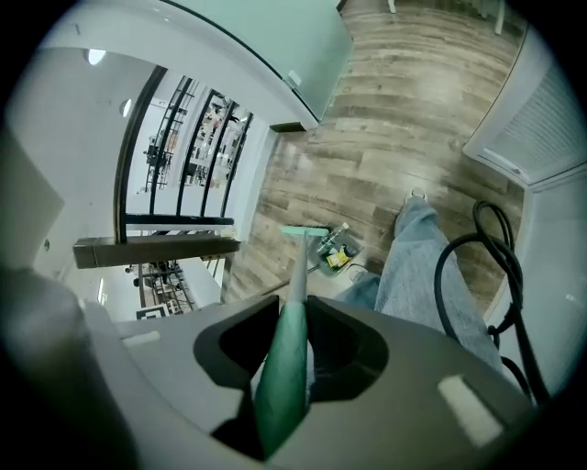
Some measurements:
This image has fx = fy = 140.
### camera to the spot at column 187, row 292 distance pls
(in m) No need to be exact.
About 2.44 metres

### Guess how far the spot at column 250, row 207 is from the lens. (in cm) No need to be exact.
About 117 centimetres

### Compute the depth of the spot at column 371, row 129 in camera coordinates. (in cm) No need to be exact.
About 65 centimetres

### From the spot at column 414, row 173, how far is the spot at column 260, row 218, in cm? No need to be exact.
About 111 centimetres

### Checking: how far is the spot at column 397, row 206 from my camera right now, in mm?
About 607 millimetres

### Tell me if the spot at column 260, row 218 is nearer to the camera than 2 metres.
Yep

